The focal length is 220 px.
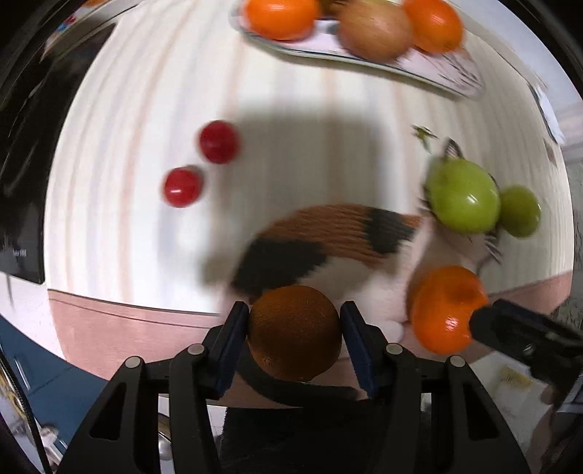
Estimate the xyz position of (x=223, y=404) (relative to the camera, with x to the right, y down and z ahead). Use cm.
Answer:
(-5.7, 12.7, 14.3)

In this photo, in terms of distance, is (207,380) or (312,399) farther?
(312,399)

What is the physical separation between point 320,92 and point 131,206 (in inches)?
6.62

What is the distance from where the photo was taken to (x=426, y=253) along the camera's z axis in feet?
0.493

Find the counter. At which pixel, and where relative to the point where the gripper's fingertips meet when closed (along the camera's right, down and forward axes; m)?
[145, 109], offset (-0.126, -0.153, 0.001)

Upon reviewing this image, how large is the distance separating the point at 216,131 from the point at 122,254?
0.116 m

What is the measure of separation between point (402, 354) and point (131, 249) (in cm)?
17.9

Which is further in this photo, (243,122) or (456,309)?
(243,122)

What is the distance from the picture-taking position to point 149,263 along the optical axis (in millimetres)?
138

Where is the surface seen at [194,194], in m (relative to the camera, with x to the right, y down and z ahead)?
(-0.061, -0.033, 0.126)

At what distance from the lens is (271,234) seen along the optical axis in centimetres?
14.3

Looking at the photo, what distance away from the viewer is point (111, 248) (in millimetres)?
135

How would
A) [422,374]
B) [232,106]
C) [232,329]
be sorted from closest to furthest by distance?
[422,374]
[232,329]
[232,106]

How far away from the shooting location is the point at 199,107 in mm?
136

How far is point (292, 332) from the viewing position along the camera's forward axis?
0.094 metres

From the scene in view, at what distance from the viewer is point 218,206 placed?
0.459 ft

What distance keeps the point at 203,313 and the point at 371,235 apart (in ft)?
0.419

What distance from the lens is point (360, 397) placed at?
150mm
